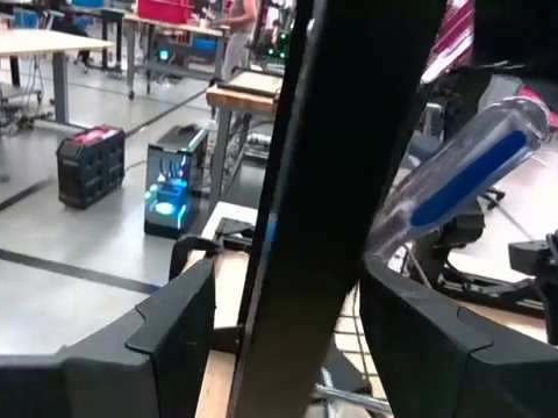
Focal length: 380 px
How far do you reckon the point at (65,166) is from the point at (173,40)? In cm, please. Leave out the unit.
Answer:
328
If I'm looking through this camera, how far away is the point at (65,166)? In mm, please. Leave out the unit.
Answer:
2040
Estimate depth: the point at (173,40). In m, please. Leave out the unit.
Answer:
4.70
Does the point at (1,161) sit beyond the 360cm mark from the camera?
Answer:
nope
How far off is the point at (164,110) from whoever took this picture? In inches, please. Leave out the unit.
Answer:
173
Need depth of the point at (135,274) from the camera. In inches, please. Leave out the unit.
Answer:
68
